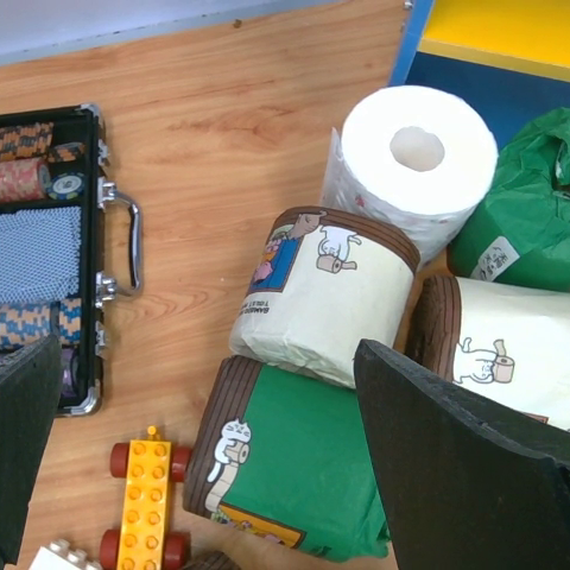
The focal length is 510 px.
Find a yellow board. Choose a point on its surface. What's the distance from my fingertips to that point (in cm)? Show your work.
Where the fingertips would meet: pixel (207, 350), depth ~ 14.9 cm
Yellow board: pixel (145, 504), depth ~ 37.7 cm
Forward = object depth - fingertip depth = 37.7 - 14.9 = 22.8 cm
Right of the fingertips ~ -4.8 cm
Down from the fingertips ~ 14.0 cm
Total distance = sqrt(forward**2 + right**2 + down**2) = sqrt(22.8**2 + (-4.8)**2 + 14.0**2) = 27.2 cm
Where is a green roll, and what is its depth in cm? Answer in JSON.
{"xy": [568, 210], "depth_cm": 33.1}
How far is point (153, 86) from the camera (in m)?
0.55
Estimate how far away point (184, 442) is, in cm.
41.8
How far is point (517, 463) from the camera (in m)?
0.07
